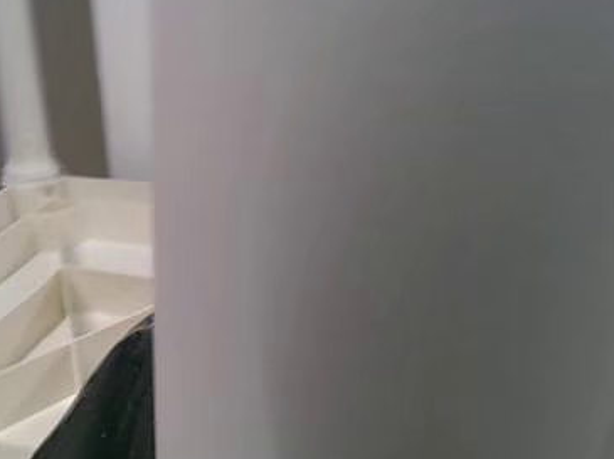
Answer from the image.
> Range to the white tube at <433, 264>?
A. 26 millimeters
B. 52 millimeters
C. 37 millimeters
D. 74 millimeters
B
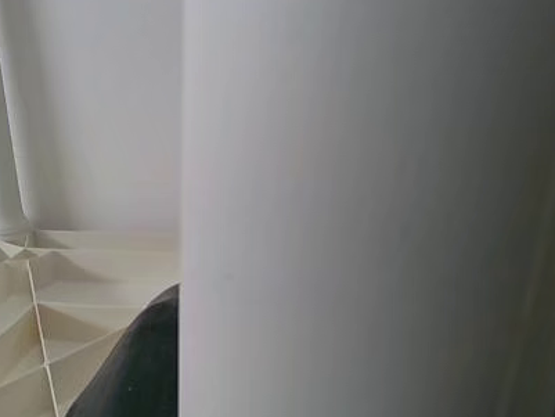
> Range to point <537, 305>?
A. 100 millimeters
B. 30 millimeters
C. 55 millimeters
C
